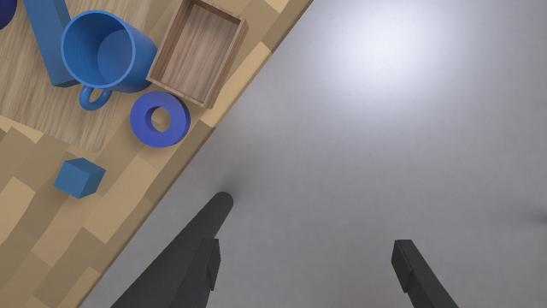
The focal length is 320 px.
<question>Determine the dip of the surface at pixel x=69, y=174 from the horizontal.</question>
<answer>0 degrees</answer>
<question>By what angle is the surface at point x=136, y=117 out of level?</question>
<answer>0 degrees</answer>
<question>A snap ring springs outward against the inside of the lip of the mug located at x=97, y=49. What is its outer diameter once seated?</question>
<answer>3in</answer>
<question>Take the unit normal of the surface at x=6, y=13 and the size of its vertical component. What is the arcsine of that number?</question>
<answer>2 degrees</answer>
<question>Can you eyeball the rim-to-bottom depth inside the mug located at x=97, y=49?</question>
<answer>2in</answer>
